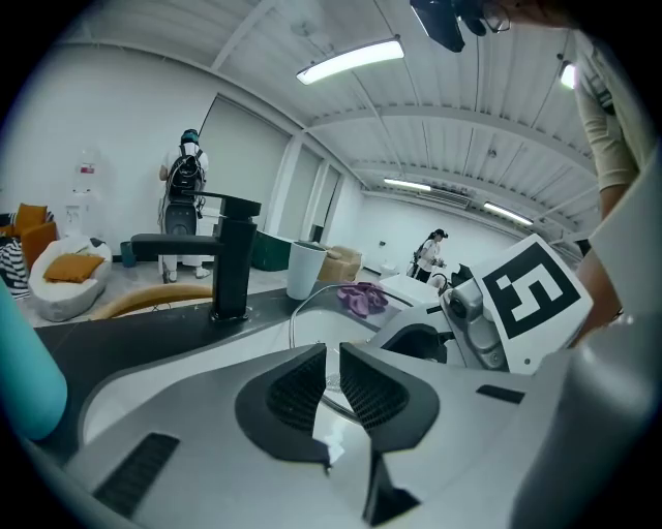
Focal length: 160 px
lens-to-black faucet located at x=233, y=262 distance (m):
0.186
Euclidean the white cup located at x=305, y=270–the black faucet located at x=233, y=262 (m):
0.152
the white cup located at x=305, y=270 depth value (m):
0.316
